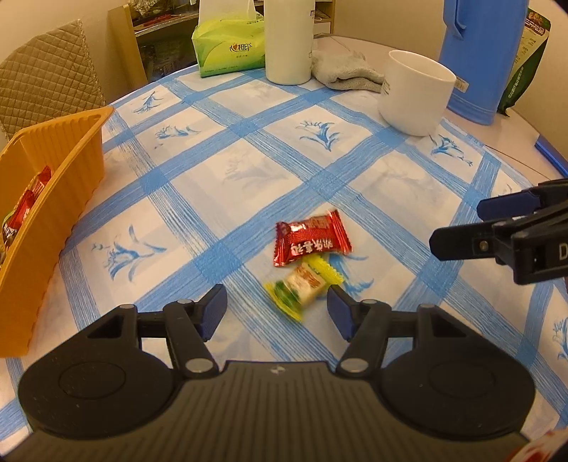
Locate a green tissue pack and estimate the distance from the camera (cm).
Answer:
(227, 46), 33.4 cm

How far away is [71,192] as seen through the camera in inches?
7.21

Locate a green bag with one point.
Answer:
(525, 60)

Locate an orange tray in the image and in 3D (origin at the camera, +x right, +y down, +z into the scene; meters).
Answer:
[71,142], at (-0.237, -0.095, 0.225)

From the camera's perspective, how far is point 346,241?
0.181m

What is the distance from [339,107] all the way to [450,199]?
0.573ft

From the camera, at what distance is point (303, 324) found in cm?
15.7

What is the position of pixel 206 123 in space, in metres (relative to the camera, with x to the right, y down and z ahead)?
(-0.083, -0.118, 0.286)

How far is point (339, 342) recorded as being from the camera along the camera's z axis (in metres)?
0.149

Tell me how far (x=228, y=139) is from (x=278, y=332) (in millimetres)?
197

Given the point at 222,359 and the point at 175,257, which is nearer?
the point at 222,359

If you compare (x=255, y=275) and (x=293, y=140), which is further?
(x=293, y=140)

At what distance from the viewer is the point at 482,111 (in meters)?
0.293

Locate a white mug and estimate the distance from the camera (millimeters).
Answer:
(415, 92), 222 millimeters

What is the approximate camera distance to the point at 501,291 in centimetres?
15.8

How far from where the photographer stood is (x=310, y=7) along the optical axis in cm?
25.2

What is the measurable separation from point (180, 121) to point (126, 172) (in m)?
0.097

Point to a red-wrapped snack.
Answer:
(27, 210)

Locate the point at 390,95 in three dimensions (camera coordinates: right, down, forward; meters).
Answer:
(0.125, -0.143, 0.249)

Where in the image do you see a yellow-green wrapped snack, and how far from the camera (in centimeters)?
(302,288), 15.9 centimeters

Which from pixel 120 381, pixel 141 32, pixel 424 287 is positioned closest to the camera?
pixel 120 381

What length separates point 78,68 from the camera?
602 millimetres

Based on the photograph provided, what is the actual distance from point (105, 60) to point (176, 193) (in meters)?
1.093
